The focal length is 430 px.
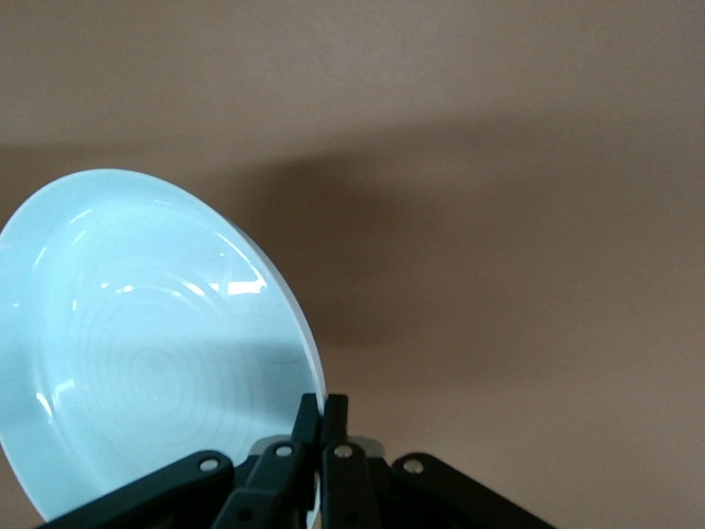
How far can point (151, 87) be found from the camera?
1.218 ft

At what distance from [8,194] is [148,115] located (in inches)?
6.75

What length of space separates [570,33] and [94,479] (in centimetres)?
43.7

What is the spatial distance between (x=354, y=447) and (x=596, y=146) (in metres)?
0.367

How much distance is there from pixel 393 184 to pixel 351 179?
0.039 metres

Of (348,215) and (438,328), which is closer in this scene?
(348,215)

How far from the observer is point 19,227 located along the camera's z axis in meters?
0.170

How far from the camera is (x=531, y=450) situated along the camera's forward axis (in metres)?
0.505

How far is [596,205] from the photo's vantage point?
1.292 feet

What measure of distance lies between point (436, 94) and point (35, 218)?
30.5 cm

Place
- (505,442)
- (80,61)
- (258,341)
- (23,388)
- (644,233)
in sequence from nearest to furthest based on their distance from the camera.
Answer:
(258,341) → (23,388) → (80,61) → (644,233) → (505,442)

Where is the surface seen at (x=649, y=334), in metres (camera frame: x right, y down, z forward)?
(0.307, 0.071, 0.441)

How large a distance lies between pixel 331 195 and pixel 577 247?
24.3cm

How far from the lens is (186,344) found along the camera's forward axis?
0.605 ft

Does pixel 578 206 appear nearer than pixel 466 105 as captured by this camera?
No

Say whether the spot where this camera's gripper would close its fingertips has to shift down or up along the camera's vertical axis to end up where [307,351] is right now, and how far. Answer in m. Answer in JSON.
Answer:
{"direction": "up", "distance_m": 0.029}

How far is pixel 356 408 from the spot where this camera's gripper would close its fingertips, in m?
0.346

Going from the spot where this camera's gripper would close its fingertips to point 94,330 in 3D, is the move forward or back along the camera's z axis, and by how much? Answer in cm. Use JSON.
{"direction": "forward", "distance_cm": 3.1}

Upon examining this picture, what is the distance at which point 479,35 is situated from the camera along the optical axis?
0.345 metres

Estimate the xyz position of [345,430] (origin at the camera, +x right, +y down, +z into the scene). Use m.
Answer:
(-0.003, 0.053, 0.136)

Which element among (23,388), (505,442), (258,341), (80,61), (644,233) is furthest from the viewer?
(505,442)

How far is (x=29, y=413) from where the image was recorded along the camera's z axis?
0.634 feet

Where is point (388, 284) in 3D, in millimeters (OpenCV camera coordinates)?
(33, 19, 433)

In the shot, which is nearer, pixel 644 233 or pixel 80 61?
pixel 80 61

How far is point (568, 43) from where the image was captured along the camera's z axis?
13.56 inches

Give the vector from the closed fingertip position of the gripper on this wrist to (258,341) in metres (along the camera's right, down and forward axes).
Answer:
(-0.029, -0.029, 0.010)

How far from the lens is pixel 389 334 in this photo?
0.455m
